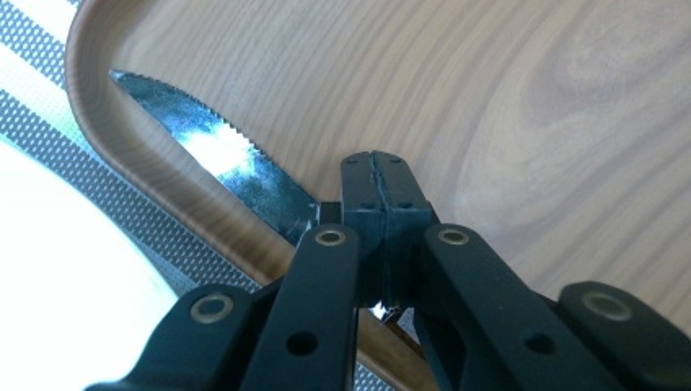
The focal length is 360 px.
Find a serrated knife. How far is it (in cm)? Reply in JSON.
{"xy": [214, 153], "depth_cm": 10.7}
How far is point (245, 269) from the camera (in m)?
0.10
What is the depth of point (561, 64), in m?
0.11
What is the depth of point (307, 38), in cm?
10.7
